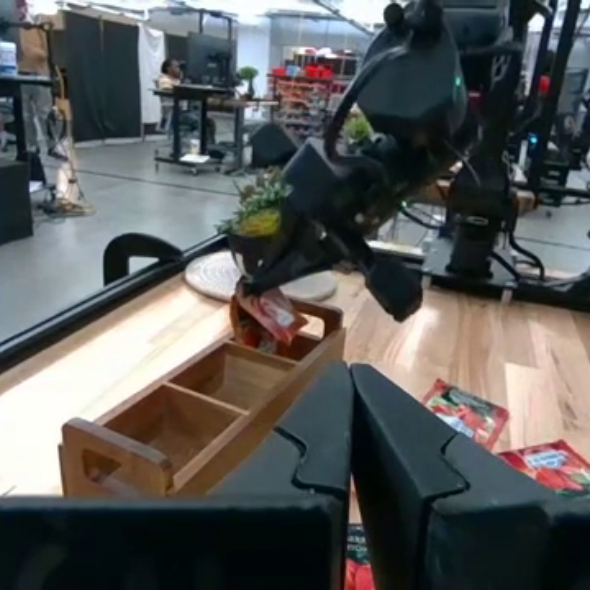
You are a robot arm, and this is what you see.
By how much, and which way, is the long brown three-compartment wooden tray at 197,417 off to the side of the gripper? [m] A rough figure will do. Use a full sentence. The TCP must translate sideways to align with the long brown three-compartment wooden tray at 197,417, by 0.09 m to the left.
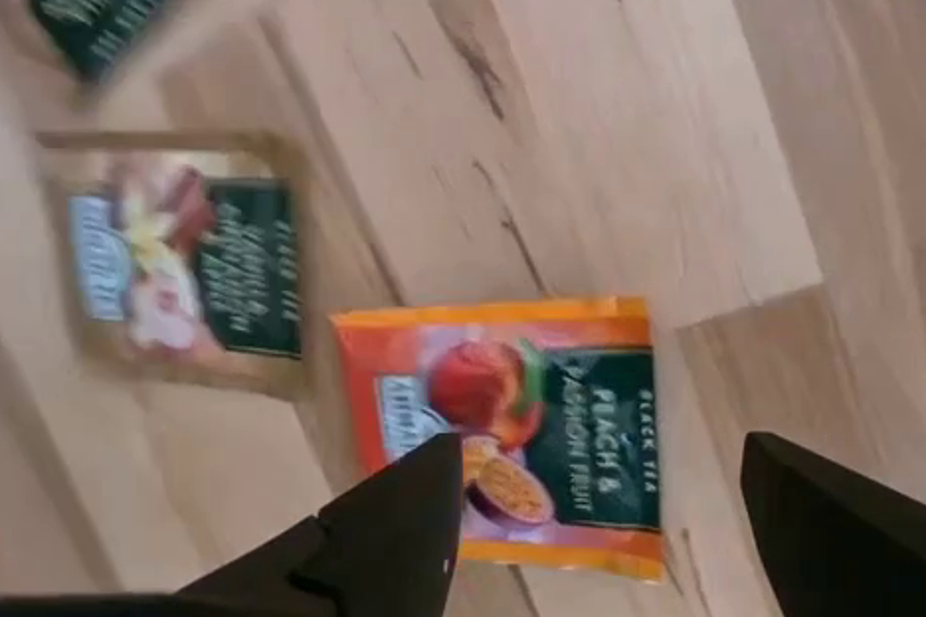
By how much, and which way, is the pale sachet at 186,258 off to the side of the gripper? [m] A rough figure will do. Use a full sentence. The TCP must translate sideways to align with the pale sachet at 186,258, by 0.10 m to the left.
